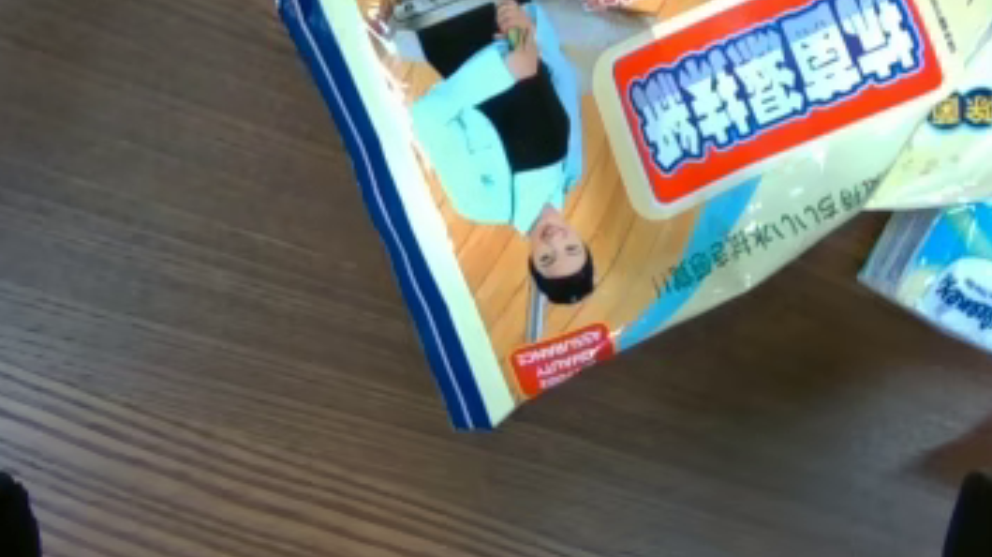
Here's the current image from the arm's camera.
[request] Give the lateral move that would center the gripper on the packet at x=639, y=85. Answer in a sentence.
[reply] The sideways correction needed to align the end effector with the packet at x=639, y=85 is 1.6 inches to the right.
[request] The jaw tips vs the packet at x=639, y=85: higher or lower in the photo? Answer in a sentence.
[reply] In the photo, the jaw tips appear lower than the packet at x=639, y=85.
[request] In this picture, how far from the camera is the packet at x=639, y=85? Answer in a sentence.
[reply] The picture puts the packet at x=639, y=85 at a depth of 9.6 inches.
